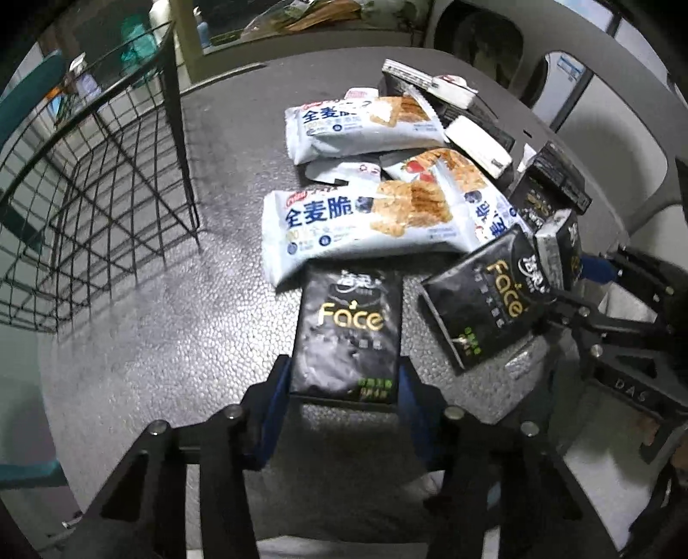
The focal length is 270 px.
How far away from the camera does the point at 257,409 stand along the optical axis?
0.259ft

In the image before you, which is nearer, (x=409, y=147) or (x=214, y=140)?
(x=409, y=147)

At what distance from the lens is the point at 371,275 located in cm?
12.1

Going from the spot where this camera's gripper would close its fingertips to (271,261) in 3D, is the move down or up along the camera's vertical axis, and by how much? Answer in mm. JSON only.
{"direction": "up", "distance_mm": 49}

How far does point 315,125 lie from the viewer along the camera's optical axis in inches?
5.36

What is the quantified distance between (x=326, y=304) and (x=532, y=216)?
14.7 cm

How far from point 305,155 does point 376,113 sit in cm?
5.2

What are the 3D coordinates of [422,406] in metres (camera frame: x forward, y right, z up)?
(0.080, 0.027, -0.039)

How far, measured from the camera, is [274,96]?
0.657ft

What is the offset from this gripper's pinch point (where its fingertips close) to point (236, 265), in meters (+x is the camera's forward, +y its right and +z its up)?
(0.008, -0.058, 0.049)

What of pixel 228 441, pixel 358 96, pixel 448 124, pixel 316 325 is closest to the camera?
pixel 228 441

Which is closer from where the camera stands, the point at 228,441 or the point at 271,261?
the point at 228,441

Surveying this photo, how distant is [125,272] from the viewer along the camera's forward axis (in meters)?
0.13

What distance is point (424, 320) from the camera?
0.429 feet

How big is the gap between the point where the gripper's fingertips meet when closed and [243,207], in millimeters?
108

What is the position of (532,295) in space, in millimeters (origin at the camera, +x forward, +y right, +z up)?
(103, 92, -2)

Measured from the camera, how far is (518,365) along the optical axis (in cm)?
12.1

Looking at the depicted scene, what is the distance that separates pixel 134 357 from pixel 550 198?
30.6 centimetres

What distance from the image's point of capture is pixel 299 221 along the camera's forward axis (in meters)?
0.12

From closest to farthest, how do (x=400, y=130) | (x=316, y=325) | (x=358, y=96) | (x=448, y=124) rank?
1. (x=316, y=325)
2. (x=400, y=130)
3. (x=448, y=124)
4. (x=358, y=96)

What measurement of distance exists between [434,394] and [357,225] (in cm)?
7.9

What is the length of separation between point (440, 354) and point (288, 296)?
3.26 inches

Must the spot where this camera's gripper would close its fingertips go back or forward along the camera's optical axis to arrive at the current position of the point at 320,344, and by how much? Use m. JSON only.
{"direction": "back", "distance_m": 0.022}

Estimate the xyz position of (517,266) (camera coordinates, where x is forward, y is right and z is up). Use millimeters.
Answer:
(104, 83, 11)

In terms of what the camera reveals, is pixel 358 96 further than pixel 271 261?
Yes

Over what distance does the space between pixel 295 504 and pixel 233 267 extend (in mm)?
130

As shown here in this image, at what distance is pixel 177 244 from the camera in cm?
14.2
